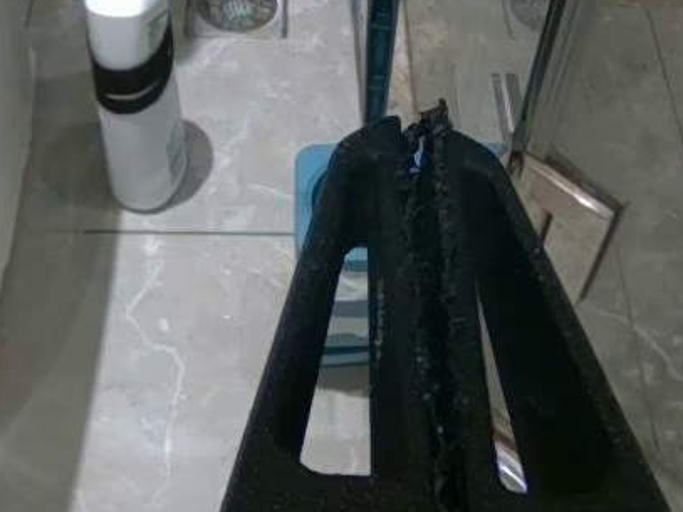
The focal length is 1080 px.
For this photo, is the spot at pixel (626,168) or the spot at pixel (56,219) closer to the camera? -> The spot at pixel (626,168).
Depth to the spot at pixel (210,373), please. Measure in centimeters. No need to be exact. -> 80 centimetres.
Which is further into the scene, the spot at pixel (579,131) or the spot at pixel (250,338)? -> The spot at pixel (250,338).
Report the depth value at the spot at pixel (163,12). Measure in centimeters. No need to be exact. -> 74 centimetres.
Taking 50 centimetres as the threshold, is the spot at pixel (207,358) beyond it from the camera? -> Yes.
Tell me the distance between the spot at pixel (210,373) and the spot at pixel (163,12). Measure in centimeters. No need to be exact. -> 26 centimetres.
